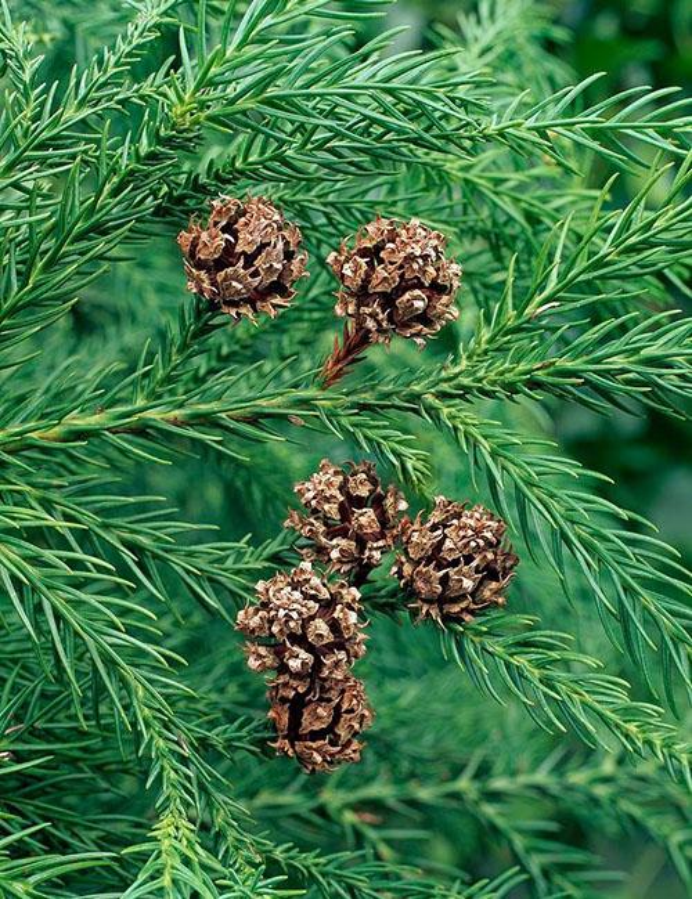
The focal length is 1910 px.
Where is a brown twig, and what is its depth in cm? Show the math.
Position in the image: (345, 353)
Edges: (323, 385), (363, 328)
Size in pixels = √((363 − 323)² + (385 − 328)²) = 70 px
True size ≈ 1.0 cm
Distance = focal length × true size ÷ size in pixels = 1910 × 1.0 ÷ 70 = 27.3 cm
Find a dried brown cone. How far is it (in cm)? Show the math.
Position in the image: (396, 281)
Edges: (342, 244), (451, 320)
Size in pixels = √((451 − 342)² + (320 − 244)²) = 133 px
True size ≈ 2.0 cm
Distance = focal length × true size ÷ size in pixels = 1910 × 2.0 ÷ 133 = 28.7 cm
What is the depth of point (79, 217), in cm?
27.9
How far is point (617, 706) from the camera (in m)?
0.281
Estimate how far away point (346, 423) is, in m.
0.282
